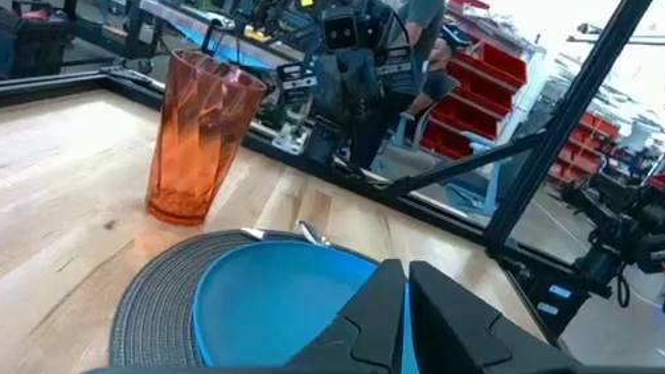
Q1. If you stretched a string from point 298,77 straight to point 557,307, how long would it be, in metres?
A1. A string stretched from point 298,77 to point 557,307 would measure 0.646 metres.

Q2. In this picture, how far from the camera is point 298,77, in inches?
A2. From where the picture was taken, point 298,77 is about 24.1 inches away.

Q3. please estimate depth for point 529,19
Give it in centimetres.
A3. Relative to the camera, point 529,19 sits at a depth of 356.2 centimetres.

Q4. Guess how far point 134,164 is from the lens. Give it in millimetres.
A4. In this image, the depth of point 134,164 is roughly 514 millimetres.

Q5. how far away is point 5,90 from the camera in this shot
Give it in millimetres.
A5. The range from the camera to point 5,90 is 534 millimetres.

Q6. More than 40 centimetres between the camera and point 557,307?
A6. yes

